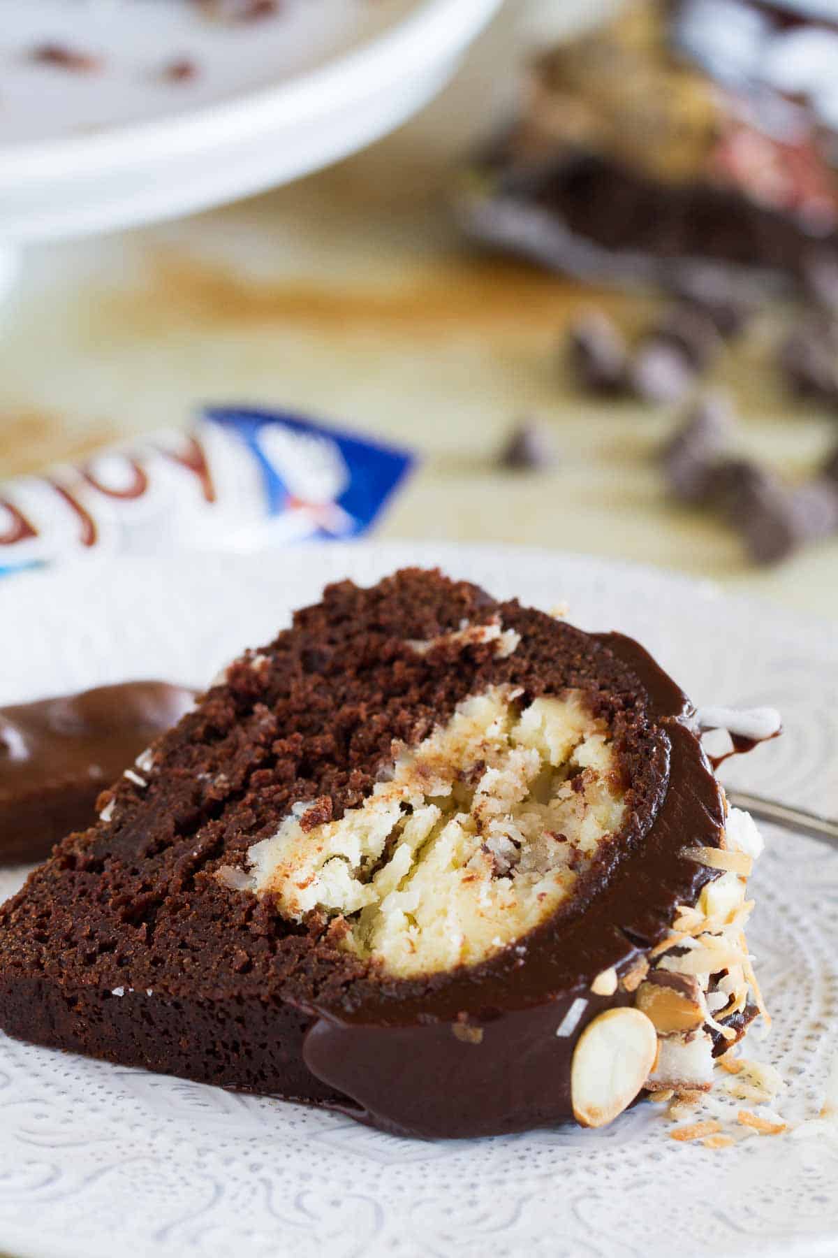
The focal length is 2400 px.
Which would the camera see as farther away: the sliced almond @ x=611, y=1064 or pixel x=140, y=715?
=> Pixel x=140, y=715
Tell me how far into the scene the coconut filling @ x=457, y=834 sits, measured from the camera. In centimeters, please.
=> 30.1 cm
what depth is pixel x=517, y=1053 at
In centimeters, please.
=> 27.7 cm
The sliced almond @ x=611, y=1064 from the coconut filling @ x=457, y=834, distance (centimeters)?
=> 3.8 cm
